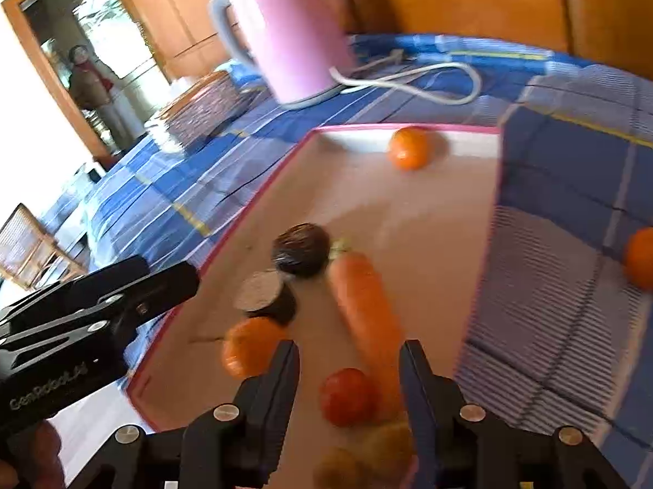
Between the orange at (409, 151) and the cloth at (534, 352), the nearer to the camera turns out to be the cloth.
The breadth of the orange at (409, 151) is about 36 millimetres.
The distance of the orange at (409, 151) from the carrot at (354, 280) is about 138 millimetres.
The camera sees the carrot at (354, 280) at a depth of 191 millimetres.
